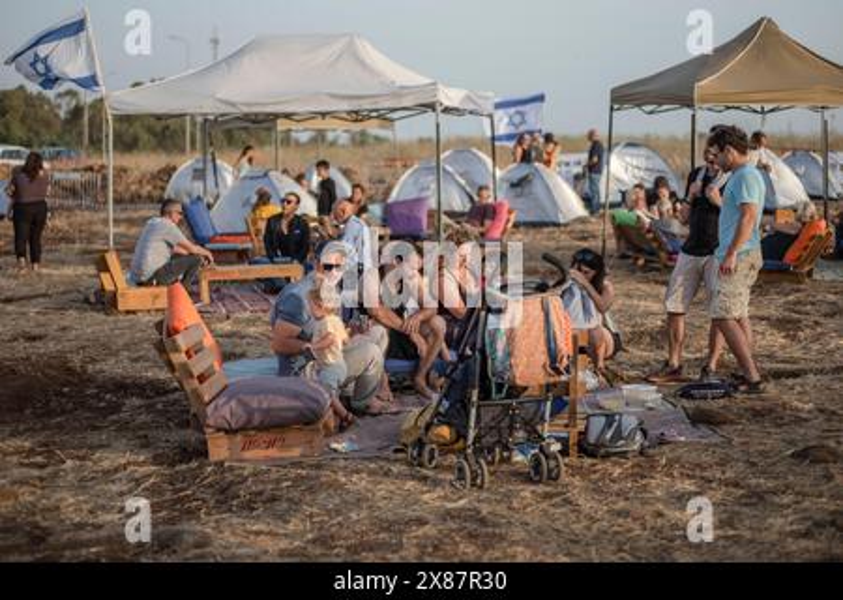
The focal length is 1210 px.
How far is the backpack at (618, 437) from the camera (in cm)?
698.0
